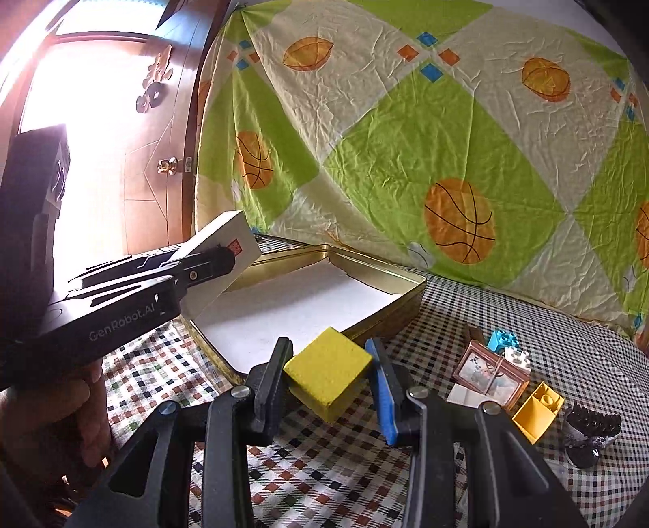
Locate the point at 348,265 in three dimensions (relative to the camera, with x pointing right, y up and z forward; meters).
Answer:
(0.036, 0.024, 0.420)

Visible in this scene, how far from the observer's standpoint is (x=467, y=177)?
0.388 meters

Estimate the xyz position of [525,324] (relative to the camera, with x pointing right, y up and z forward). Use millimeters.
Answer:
(342, -77, 324)

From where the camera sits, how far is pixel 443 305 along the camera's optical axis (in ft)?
1.221

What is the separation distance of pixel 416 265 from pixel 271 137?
0.469 metres

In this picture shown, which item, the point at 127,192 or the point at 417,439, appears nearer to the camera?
the point at 417,439

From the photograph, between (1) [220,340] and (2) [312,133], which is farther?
(2) [312,133]

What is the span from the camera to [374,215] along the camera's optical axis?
51.1 centimetres

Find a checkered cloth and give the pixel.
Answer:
[568, 332]

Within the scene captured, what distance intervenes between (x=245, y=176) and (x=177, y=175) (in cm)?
31.5

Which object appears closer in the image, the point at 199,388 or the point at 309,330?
the point at 199,388

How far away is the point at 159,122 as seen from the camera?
2.191ft

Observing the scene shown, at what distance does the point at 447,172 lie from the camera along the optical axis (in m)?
0.403

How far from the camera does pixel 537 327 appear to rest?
0.313m

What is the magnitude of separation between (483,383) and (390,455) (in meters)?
0.111

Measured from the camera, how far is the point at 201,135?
594 millimetres

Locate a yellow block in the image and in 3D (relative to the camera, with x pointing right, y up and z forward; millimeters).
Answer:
[328, 372], at (1, -35, 91)

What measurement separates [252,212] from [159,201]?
489 millimetres

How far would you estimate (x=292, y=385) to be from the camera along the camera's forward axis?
0.093 m

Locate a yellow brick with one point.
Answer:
(538, 410)
